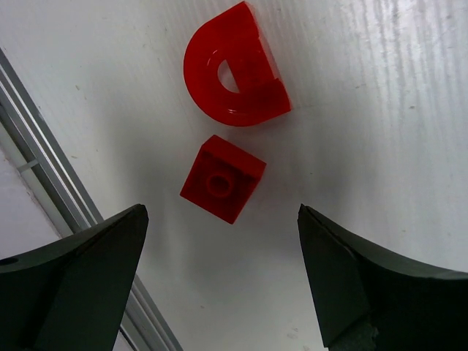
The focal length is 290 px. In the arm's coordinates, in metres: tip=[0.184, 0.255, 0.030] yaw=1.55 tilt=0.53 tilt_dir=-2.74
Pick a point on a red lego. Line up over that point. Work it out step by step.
Red lego: at (224, 175)
Spot straight below the gripper: (222, 211)
Gap right in the picture ≈ 0.002 m
Gap up in the picture ≈ 0.021 m
Picture right, in the arm's axes = (cos(yaw), sin(yaw)) = (cos(1.55), sin(1.55)) = (0.021, 1.000)
Picture up, in the arm's axes = (-sin(yaw), cos(yaw)) = (-1.000, 0.021)
Move = gap right × picture right + gap up × picture up = 0.002 × (0.021, 1.000) + 0.021 × (-1.000, 0.021) = (-0.021, 0.002) m
Goal = tip + move = (0.184, 0.255) + (-0.021, 0.002) = (0.163, 0.257) m
Distance to move = √((-0.021)² + 0.002²) = 0.021 m
Lined up already (within 0.02 m)? 0.021 ≥ 0.02, so no
